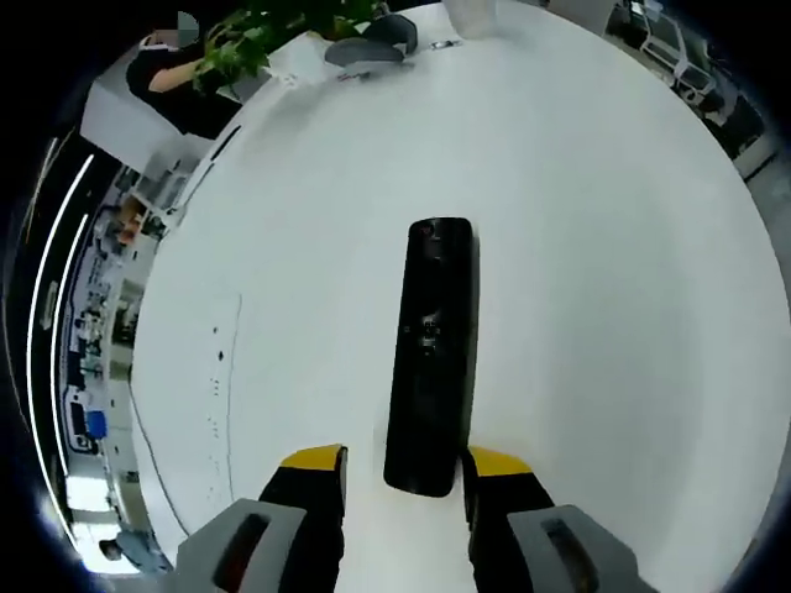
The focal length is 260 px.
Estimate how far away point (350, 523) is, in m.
0.13
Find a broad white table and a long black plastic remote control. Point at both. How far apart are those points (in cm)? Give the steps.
Broad white table: pixel (618, 247), depth ≈ 11.6 cm
Long black plastic remote control: pixel (429, 356), depth ≈ 12.6 cm
Difference across the image ≈ 13.2 cm
Depth difference = 12.6 − 11.6 = 1.0 cm
Straight-line distance = √(difference across the image² + depth difference²) = √(13.2² + 1.0²) = 13.2 cm
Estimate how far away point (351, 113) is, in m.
0.24
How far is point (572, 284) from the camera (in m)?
0.12
